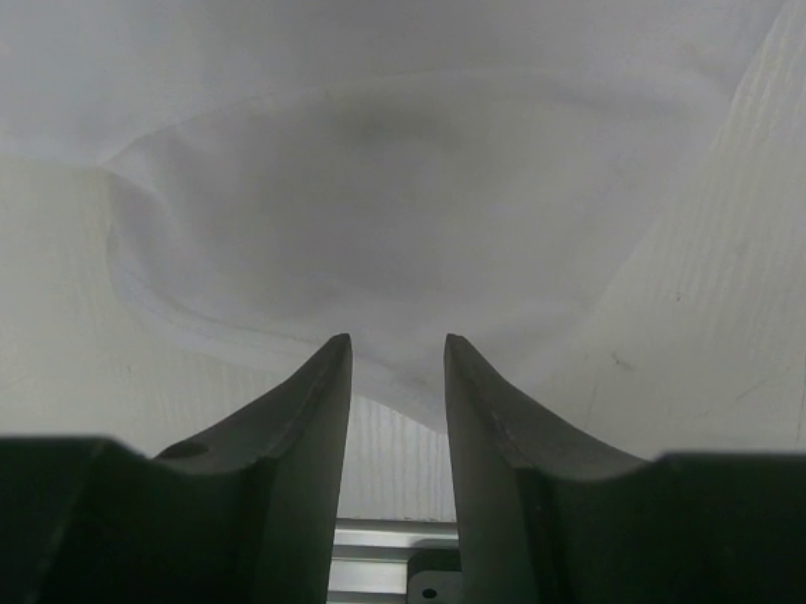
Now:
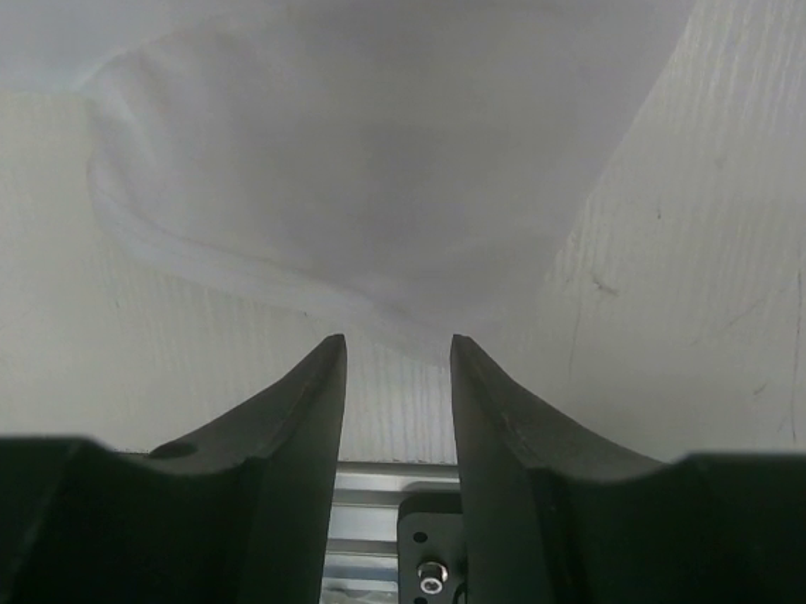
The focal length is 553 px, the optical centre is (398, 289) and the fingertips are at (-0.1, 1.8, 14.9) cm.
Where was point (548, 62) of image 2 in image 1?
[580, 155]
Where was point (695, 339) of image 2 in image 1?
[705, 411]
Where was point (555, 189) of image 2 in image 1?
[580, 272]
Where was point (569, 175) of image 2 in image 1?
[594, 260]
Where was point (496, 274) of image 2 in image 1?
[517, 349]
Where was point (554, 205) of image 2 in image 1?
[577, 286]
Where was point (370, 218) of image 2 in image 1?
[394, 295]
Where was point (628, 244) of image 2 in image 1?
[647, 324]
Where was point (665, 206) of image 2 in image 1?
[684, 290]
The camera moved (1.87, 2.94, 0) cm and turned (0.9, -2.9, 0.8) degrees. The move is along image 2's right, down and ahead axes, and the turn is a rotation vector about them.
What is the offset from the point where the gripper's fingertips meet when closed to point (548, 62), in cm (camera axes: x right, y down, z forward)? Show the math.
Same point in image 1: (580, 155)
Lens distortion: small
Without the rotation = (580, 155) rotated by (-0.9, 2.9, -0.8) degrees = (609, 159)
Disparity in y = 159 - 62 = 97 px
Pixels from centre = 159 - 289 = -130 px
Depth = (focal length * move down - pixels from centre * move ahead) / disparity = (553 * 2.94 - (-130) * 0) / 97 = (1625.82 - 0) / 97 = 1625.82 / 97 = 16.8 cm
Right of the camera = (x - centre x) * depth / focal length = (548 - 398) * 16.8 / 553 = 4.6 cm
Down from the camera = (y - centre y) * depth / focal length = (62 - 289) * 16.8 / 553 = -6.9 cm
From the fingertips = (right, down, depth) - fingertips = (4.6, -6.9, 16.8) - (-0.1, 1.8, 14.9) = (4.7, -8.7, 1.9) cm
Between the fingers? no
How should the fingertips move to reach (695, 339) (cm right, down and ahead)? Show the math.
Same point in image 1: (705, 411)
Lens distortion: small
Without the rotation = (705, 411) rotated by (-0.9, 2.9, -0.8) degrees = (746, 419)
Disparity in y = 419 - 339 = 80 px
Pixels from centre = 419 - 289 = 130 px
Depth = (focal length * move down - pixels from centre * move ahead) / disparity = (553 * 2.94 - 130 * 0) / 80 = (1625.82 - 0) / 80 = 1625.82 / 80 = 20.3 cm
Right of the camera: about 11.0 cm
Down from the camera: about 1.9 cm
From the fingertips = (right, down, depth) - fingertips = (11.0, 1.9, 20.3) - (-0.1, 1.8, 14.9) = (11.1, 0.1, 5.4) cm
Between the fingers? no
